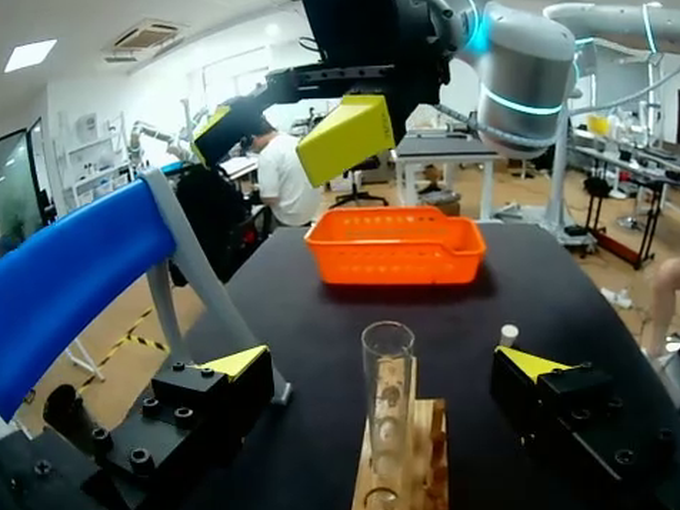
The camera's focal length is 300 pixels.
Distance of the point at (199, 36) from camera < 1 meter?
no
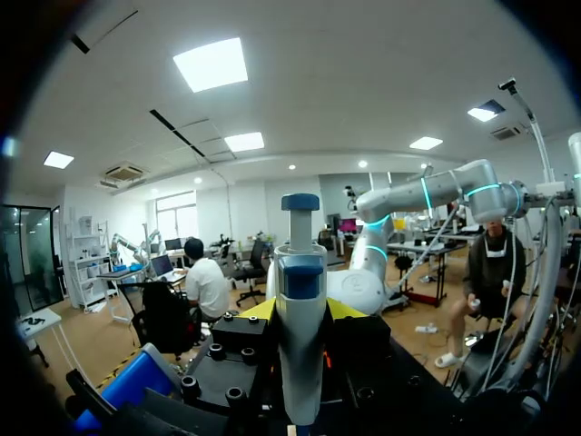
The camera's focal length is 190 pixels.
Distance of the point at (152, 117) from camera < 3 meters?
yes
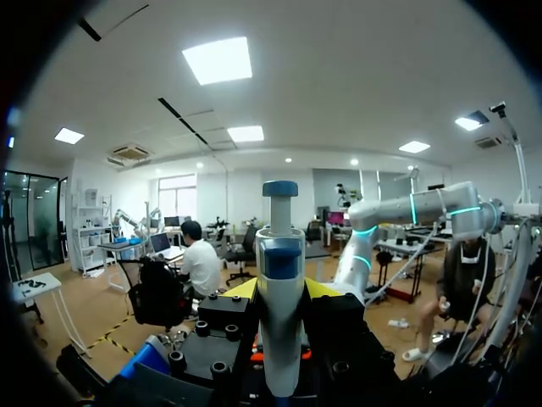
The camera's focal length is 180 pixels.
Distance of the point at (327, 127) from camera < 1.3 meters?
no
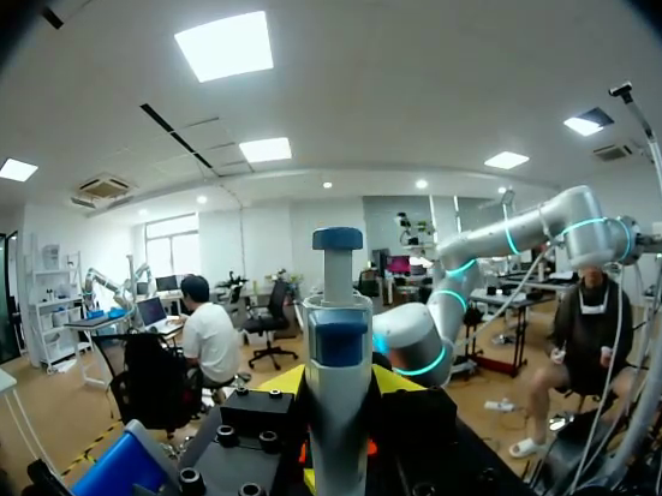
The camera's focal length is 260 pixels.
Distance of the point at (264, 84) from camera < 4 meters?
yes
